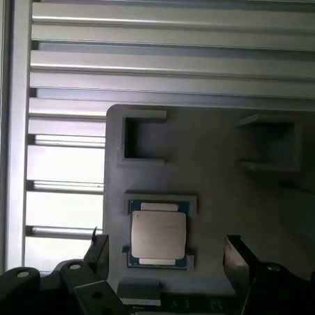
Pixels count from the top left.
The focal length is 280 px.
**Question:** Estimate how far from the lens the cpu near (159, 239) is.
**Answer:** The cpu near (159, 239) sits about 212 mm away.

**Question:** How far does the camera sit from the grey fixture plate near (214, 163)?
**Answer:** 226 mm, roughly.

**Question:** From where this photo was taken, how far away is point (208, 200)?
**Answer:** 227 mm from the camera.

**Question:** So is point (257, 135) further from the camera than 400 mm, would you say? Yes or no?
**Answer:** no

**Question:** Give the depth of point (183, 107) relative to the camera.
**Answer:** About 224 mm.

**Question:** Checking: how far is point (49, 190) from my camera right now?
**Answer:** Depth: 232 mm.

